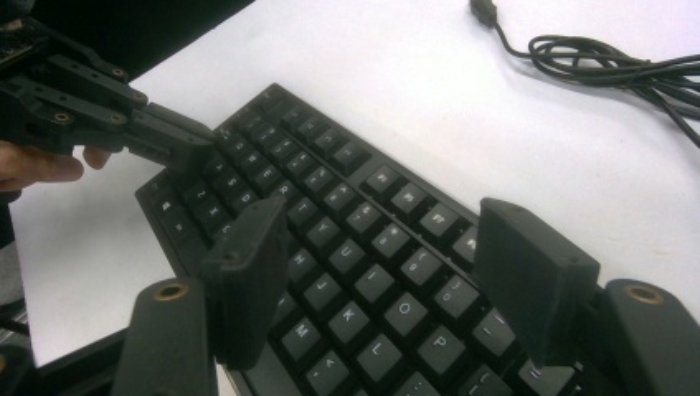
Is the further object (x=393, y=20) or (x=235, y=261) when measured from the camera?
(x=393, y=20)

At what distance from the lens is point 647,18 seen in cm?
23.2

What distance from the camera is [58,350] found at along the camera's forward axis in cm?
20.5

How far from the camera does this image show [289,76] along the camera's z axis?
303 millimetres

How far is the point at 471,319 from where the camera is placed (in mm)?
136

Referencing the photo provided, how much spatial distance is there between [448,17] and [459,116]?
0.118 m

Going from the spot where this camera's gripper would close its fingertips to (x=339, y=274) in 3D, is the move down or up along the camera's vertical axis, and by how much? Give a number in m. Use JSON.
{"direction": "down", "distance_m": 0.029}

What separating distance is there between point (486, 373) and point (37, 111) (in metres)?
0.226

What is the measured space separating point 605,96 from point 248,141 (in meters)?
0.219

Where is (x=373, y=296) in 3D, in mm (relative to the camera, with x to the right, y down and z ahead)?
(10, 41, 151)

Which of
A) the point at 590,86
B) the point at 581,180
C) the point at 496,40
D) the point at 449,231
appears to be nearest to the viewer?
the point at 449,231

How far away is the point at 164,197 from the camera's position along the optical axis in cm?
23.0

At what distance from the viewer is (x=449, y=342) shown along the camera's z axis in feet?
0.436

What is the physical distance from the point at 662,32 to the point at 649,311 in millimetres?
248

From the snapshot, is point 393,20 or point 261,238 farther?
point 393,20

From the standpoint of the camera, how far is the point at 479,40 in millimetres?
266

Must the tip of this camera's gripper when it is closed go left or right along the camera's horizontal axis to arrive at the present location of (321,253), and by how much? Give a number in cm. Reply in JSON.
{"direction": "left", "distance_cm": 2.2}

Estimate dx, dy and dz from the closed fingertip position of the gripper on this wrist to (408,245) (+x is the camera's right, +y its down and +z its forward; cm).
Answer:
(1.8, 1.4, 4.8)

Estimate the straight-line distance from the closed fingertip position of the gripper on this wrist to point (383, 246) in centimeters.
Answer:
5.3

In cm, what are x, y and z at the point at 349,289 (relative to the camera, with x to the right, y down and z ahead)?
(0.0, 4.1, 16.0)

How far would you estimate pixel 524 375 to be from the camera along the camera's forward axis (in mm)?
120

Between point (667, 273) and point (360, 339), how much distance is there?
12.8 centimetres

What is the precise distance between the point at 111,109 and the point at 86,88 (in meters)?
0.016

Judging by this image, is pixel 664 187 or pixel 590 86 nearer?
pixel 664 187

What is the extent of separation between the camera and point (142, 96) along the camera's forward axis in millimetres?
217

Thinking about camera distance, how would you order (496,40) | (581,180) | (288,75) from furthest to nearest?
(288,75) > (496,40) > (581,180)

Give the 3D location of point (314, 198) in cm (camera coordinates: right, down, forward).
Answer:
(-1.9, 0.0, 19.5)
